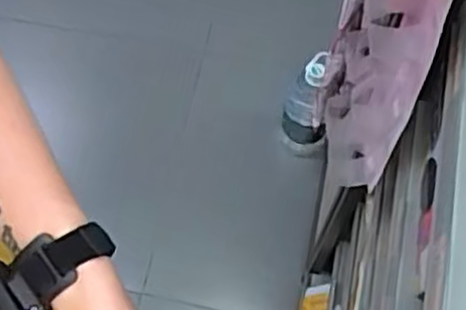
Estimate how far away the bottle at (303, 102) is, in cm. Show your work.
Edge pixels: (316, 53), (309, 155)
Real size ≈ 21.3 cm
Size in pixels = sqrt((316 - 309)^2 + (155 - 53)^2) = 102 px
Focal length ≈ 720 px
Distance = focal length * real size / size in pixels = 720 * 21.3 / 102 = 150.4 cm
